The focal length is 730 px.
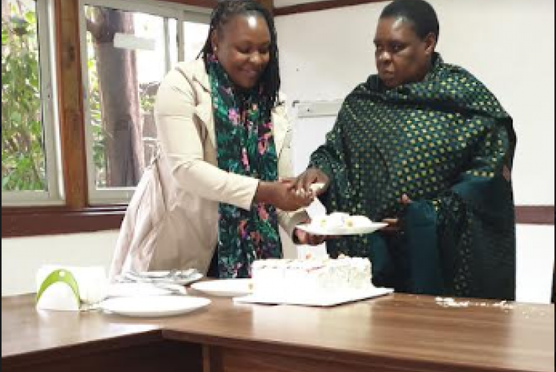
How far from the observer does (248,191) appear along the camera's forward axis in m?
1.62

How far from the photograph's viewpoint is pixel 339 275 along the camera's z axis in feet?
4.49

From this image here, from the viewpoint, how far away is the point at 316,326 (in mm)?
1120

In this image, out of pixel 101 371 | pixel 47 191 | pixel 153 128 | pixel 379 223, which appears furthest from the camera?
pixel 153 128

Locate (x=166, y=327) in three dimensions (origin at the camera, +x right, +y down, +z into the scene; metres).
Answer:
(-0.18, 0.23, 1.18)

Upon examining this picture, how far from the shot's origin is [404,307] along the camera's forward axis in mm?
1271

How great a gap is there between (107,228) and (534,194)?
5.54ft

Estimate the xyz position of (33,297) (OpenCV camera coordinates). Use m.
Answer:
(-0.51, 0.23, 1.52)

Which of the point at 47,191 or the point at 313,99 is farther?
the point at 313,99

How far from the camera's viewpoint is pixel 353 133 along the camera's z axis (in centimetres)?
188

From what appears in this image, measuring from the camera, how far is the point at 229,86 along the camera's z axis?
178cm

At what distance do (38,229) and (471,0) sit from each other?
1.97 metres

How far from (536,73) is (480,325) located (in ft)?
6.61

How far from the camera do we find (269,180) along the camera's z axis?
180cm

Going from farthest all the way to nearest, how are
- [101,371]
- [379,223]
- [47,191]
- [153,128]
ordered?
[153,128] → [47,191] → [379,223] → [101,371]

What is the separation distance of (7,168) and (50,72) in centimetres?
221

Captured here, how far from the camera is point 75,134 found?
281cm

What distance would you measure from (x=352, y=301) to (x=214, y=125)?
1.97 feet

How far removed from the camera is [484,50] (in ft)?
9.95

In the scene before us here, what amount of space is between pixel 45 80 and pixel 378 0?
1492mm

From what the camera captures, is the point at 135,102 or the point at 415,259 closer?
the point at 415,259

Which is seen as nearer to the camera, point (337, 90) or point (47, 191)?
point (47, 191)

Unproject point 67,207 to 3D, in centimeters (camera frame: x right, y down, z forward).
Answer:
(-80, 8, 279)
